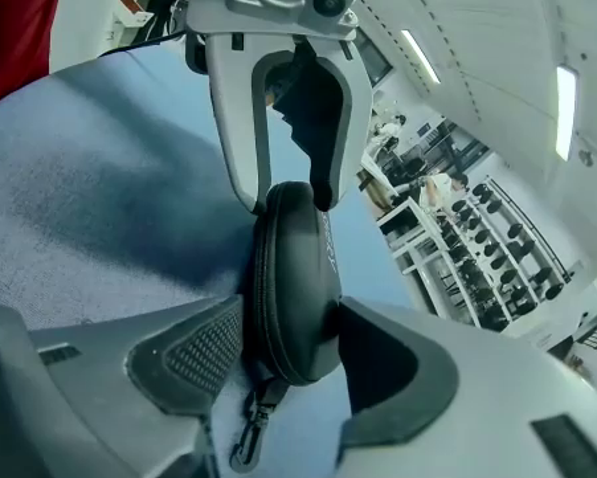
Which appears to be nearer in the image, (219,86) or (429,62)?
(219,86)

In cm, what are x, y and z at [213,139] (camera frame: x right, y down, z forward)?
(-10.8, -12.2, 21.8)

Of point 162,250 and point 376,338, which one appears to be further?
point 162,250

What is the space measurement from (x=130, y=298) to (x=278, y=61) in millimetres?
154

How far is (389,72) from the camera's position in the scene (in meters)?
3.693

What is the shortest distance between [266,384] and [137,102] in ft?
0.967

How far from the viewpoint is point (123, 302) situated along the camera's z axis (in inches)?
3.44

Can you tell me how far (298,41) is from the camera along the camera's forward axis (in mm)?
85

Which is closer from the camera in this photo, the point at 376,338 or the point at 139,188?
the point at 376,338

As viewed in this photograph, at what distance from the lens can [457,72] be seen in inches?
86.73

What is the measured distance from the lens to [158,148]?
0.149 meters

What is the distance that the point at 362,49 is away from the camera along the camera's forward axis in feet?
10.991

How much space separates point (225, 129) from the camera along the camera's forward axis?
3.14 inches

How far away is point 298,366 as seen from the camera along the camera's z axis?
9.9 centimetres

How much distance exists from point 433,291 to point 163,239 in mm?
3702

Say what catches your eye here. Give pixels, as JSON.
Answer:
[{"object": "case", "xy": [294, 286]}]

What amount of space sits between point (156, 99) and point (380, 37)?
18.536ft

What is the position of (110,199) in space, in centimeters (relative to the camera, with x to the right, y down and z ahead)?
(-12.7, -2.1, 10.2)
